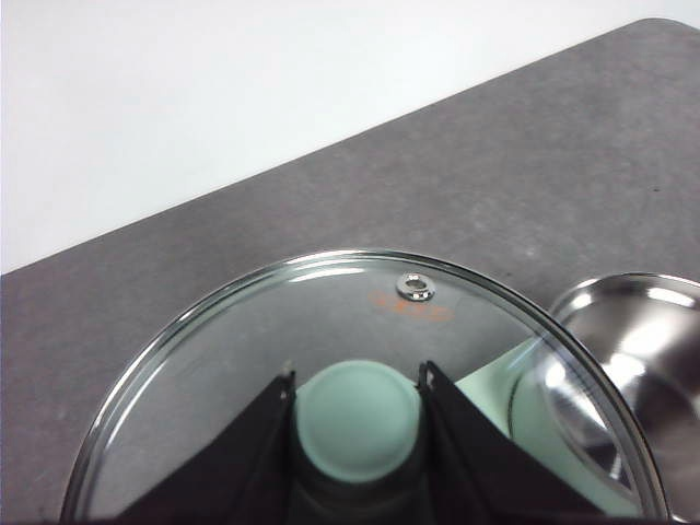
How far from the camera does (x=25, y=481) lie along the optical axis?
15.75 inches

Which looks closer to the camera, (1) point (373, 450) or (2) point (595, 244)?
(1) point (373, 450)

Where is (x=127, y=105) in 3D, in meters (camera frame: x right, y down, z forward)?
(-0.229, -0.156, 0.494)

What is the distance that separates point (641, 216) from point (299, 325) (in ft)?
1.684

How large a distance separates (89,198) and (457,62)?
1.640 feet

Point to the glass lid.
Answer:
(328, 316)

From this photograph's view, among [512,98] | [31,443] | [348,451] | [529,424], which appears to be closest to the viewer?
[348,451]

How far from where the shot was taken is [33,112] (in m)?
0.454

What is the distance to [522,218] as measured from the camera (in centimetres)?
55.8

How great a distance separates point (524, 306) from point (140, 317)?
430 mm

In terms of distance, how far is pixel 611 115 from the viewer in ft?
2.192

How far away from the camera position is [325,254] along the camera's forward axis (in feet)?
0.598

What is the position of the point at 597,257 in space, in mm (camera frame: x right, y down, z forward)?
(249, -6, 518)

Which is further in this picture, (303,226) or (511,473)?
(303,226)

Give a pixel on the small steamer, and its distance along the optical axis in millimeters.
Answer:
(640, 349), 371 millimeters

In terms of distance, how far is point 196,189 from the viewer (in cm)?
60.2

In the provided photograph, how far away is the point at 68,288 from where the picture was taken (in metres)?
0.526

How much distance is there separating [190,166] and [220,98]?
3.44 inches

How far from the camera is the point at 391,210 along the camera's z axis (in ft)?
1.893
